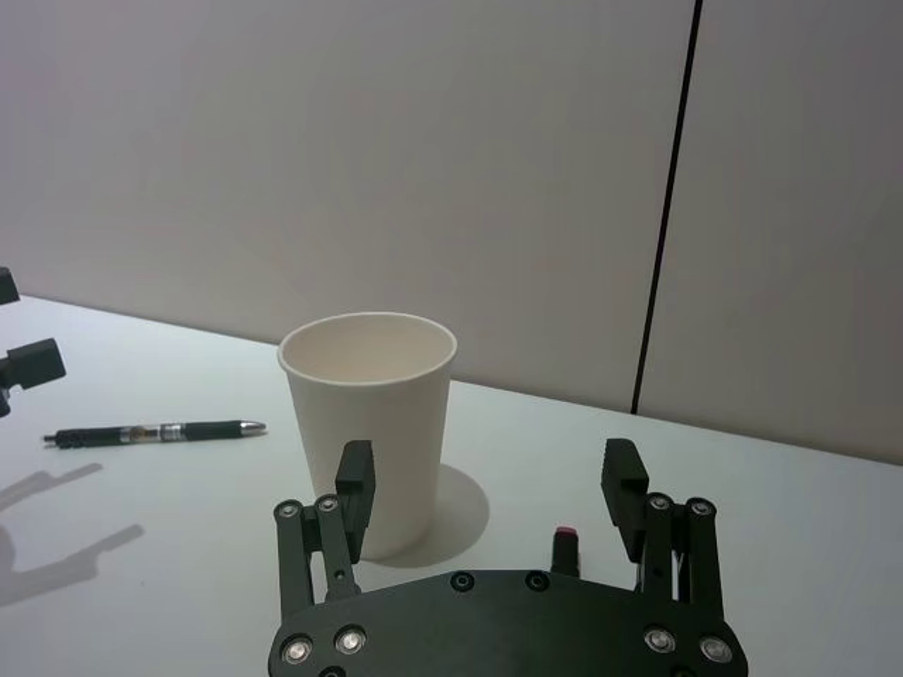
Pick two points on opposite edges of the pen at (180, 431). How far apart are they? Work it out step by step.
Real span ~ 15.1 cm
Edges: (44, 440), (264, 427)
Span in pixels = sqrt((264 - 44)**2 + (440 - 427)**2) = 220 px
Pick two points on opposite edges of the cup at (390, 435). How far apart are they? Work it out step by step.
Real span ~ 13.1 cm
Edges: (357, 314), (419, 537)
Span in pixels = sqrt((419 - 357)**2 + (537 - 314)**2) = 231 px
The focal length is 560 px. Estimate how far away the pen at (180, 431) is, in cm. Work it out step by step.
Depth = focal length * real span / span in pixels = 560 * 15.1 / 220 = 38.4 cm
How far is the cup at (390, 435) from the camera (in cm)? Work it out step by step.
Depth = focal length * real span / span in pixels = 560 * 13.1 / 231 = 31.8 cm
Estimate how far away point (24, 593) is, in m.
0.27
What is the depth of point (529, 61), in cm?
37.0
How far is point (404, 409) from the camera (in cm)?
26.0
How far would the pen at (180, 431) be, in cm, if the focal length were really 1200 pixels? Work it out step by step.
Depth = focal length * real span / span in pixels = 1200 * 15.1 / 220 = 82.4 cm
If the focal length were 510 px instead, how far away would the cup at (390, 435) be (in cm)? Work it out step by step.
Depth = focal length * real span / span in pixels = 510 * 13.1 / 231 = 28.9 cm
